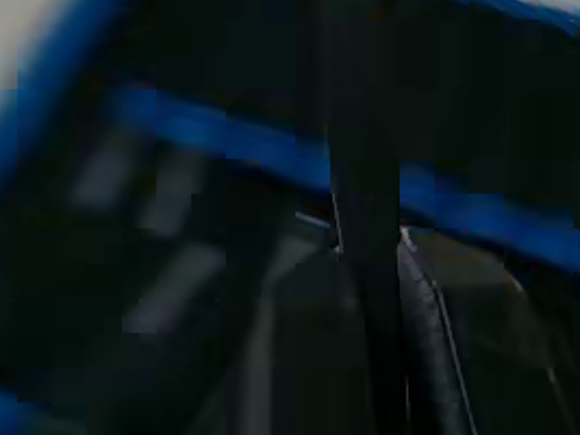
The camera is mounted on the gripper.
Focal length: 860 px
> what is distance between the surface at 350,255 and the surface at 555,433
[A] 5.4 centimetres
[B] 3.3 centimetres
B
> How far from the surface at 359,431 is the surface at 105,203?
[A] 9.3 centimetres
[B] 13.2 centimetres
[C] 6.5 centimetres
B
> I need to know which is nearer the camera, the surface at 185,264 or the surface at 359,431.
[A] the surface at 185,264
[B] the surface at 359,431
B
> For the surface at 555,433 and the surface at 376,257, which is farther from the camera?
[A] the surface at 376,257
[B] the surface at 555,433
A
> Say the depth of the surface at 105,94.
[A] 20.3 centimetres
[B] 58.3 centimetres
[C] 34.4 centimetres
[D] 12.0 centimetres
A
